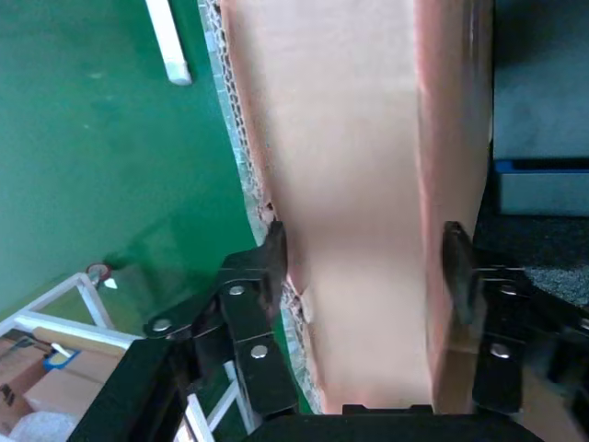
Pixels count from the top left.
How far would I have to move to get from the spot at x=305, y=109 to the small cardboard box at x=357, y=183 in a straight line? Measure in cm.
They're about 3.1 cm apart.
How long would a straight line from the spot at x=549, y=157 to the spot at x=302, y=31 be? Measure in cm.
About 24.9 cm apart.
Estimate the camera's range to the spot at x=553, y=344. Measure in cm.
The camera is 9.9 cm from the spot at x=553, y=344.
distance from camera to the small cardboard box at x=357, y=183? Measure in cm.
Somewhere near 14.1 cm.
